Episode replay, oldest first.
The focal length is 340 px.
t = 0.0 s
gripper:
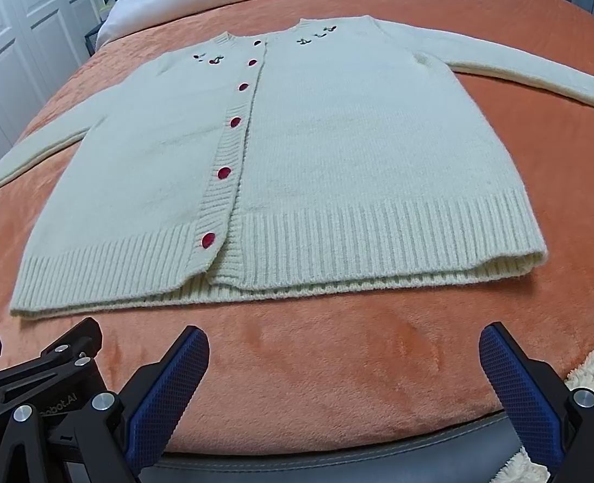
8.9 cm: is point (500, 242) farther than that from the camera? yes
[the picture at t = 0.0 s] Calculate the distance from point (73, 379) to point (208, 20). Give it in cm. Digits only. 92.6
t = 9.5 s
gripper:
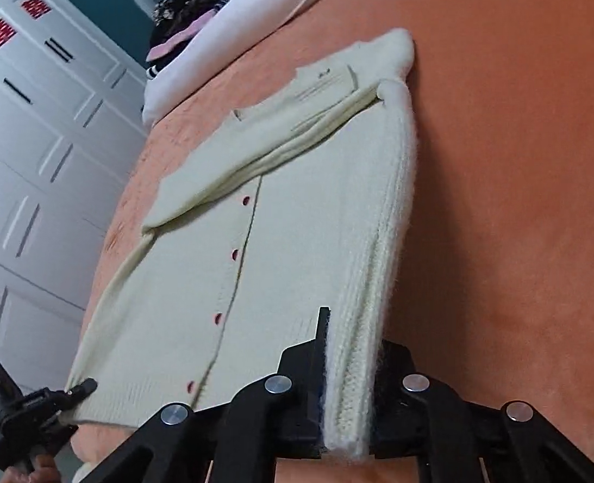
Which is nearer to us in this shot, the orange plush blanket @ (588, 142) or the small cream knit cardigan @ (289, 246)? orange plush blanket
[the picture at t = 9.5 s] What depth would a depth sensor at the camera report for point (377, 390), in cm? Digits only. 8.3
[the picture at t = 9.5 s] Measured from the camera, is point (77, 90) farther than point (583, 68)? yes
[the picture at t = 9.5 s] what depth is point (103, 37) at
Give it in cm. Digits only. 170.7
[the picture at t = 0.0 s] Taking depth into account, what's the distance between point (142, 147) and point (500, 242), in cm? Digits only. 37.0
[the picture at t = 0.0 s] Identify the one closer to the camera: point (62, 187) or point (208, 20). point (62, 187)
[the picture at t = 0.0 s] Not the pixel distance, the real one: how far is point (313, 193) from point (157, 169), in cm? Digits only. 17.2
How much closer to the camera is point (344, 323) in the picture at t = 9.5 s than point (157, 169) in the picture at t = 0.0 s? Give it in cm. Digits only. 21.3
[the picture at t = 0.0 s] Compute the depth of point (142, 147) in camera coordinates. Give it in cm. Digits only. 35.2
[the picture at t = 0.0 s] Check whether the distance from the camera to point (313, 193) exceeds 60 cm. no
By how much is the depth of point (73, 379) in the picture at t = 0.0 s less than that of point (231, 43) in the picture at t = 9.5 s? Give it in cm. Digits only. 78.5
